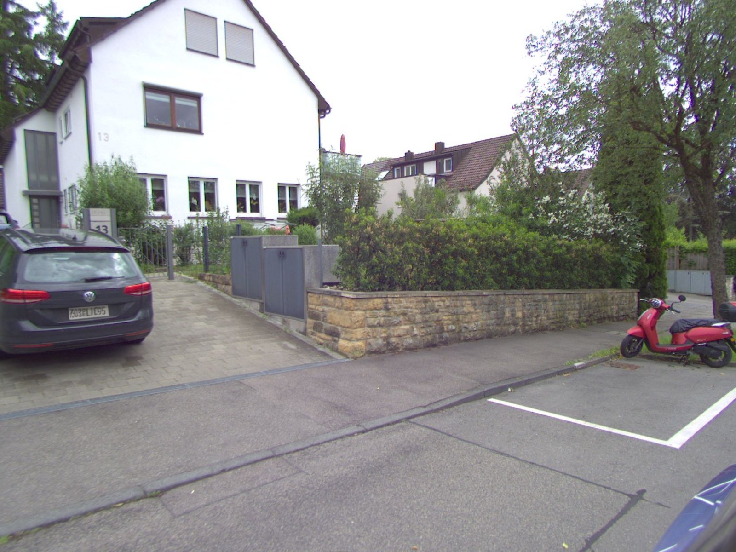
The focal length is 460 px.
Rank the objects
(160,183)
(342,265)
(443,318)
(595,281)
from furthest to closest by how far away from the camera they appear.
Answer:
(160,183)
(595,281)
(443,318)
(342,265)

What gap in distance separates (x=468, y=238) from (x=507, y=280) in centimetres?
155

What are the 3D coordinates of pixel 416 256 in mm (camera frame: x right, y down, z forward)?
(833, -313, 7887)

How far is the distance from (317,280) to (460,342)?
2848 millimetres

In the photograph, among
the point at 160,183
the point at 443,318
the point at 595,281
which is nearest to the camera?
the point at 443,318

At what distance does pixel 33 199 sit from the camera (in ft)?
60.4

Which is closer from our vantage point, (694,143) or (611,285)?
(694,143)

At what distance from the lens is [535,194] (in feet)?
54.6

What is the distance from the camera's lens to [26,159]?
58.9ft

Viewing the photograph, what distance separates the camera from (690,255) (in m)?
27.2

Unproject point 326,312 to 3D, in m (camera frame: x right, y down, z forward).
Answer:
(-0.67, 0.56, 7.33)

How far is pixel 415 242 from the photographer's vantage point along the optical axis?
8.10 m

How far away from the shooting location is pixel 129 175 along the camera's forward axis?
14.6m

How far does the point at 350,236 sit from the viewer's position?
738 centimetres

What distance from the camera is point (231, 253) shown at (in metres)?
9.46

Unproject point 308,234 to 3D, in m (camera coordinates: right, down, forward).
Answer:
(-2.11, -1.41, 15.99)

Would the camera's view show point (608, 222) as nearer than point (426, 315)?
No

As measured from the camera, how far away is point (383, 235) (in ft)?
24.2

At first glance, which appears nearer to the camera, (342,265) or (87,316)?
(87,316)

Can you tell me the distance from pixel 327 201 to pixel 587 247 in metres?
7.30

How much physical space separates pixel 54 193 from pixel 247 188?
8312mm

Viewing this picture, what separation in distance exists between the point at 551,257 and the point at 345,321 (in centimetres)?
661

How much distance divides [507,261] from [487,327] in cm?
167
